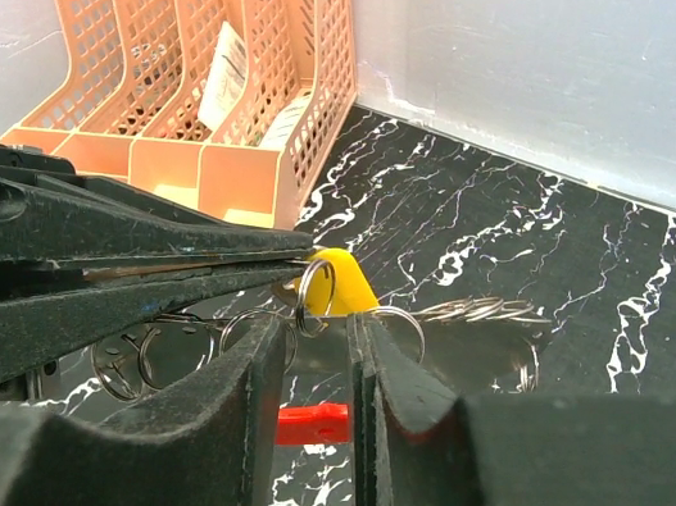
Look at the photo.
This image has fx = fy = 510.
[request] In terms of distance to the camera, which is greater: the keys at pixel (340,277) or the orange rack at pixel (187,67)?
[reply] orange rack
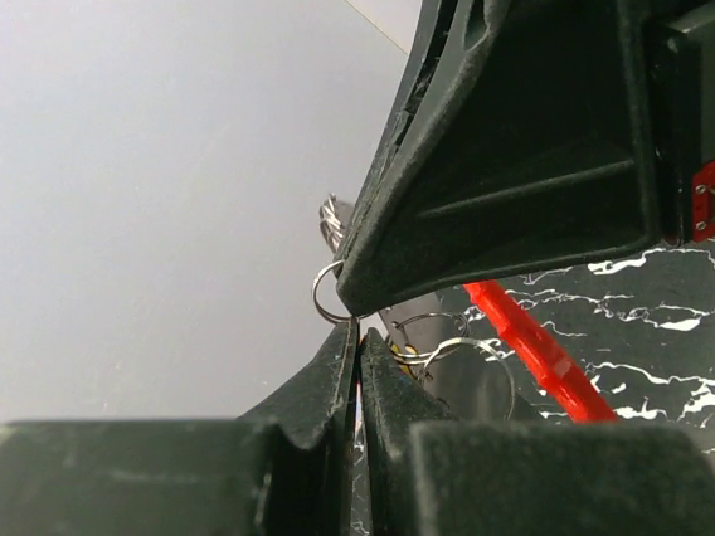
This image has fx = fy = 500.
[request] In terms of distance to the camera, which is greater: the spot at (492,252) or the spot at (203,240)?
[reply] spot at (203,240)
